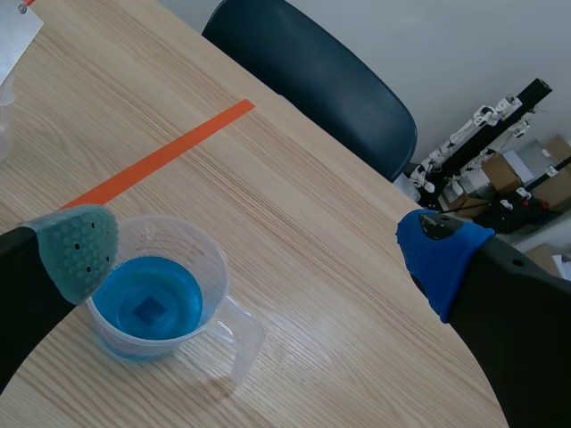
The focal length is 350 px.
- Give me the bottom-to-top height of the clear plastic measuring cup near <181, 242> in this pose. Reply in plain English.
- I'd say 84 mm.
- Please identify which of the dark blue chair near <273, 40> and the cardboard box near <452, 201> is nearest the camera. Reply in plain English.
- the dark blue chair
